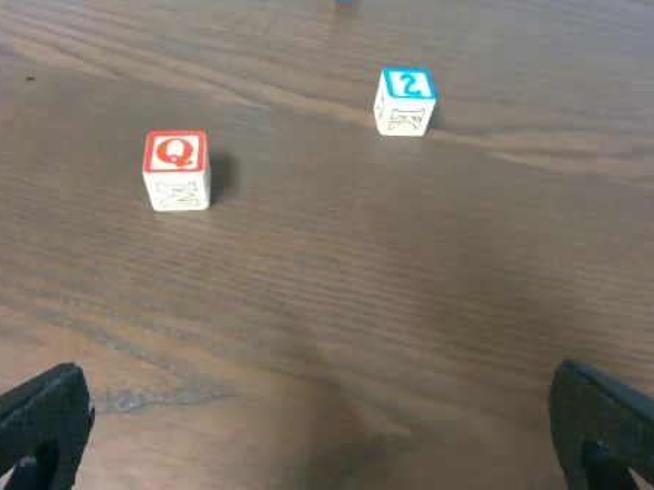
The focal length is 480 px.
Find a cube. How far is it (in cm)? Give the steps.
Position in the image: (175, 171)
Endpoints: (176, 131), (176, 210)
Apparent size = 210 - 131 = 79 px
Real size ≈ 4.1 cm
Depth = focal length × real size / apparent size = 480 × 4.1 / 79 = 24.9 cm
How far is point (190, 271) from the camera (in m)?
0.235
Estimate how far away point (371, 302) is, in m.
0.233
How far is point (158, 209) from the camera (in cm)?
25.3
